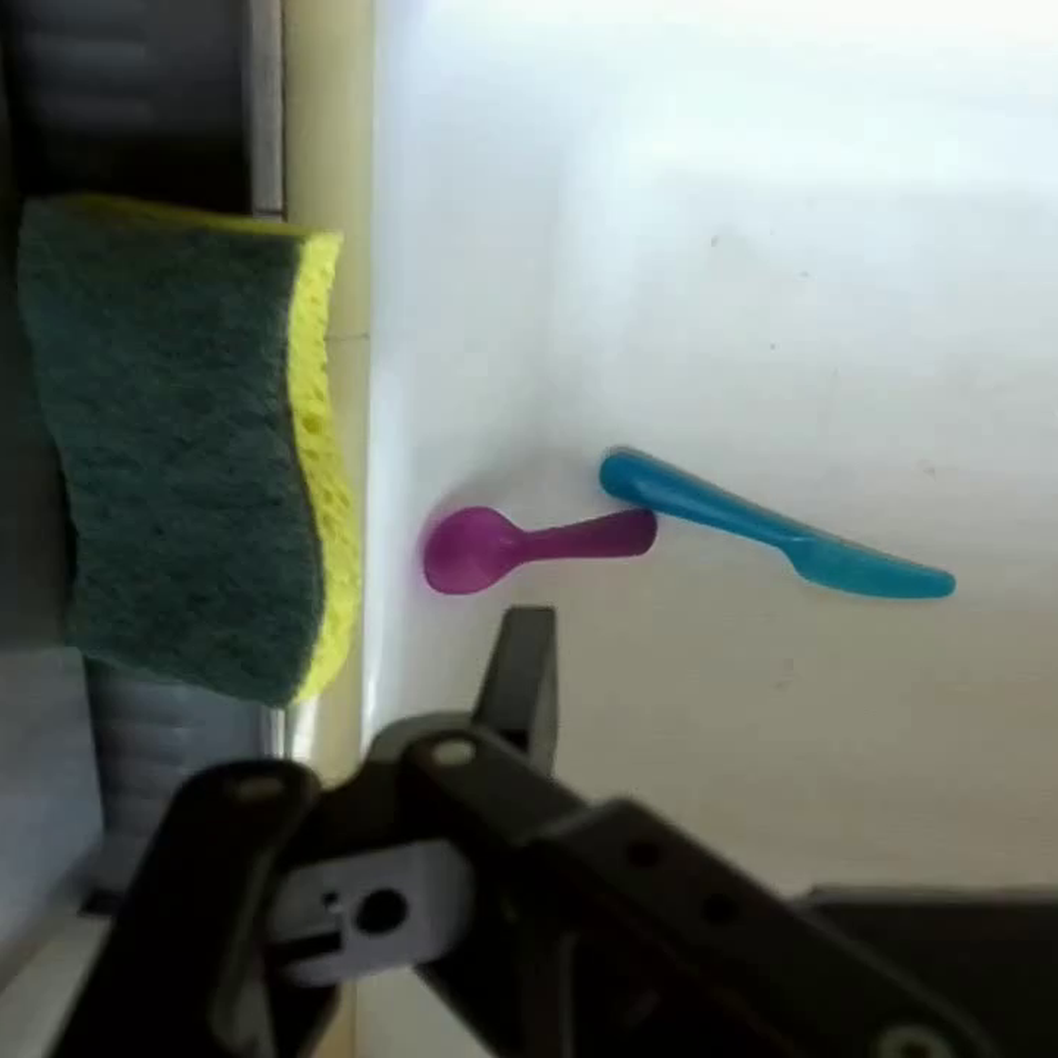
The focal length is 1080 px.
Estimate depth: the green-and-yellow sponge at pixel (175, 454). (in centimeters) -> 25.3 cm.
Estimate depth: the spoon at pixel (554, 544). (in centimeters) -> 44.4 cm.
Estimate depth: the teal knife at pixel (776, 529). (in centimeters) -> 49.9 cm.
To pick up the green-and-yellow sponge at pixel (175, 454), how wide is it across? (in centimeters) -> 6.7 cm.
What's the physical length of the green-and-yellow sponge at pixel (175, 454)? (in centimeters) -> 11.4 cm.
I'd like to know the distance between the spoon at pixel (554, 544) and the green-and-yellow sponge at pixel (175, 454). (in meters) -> 0.206 m.
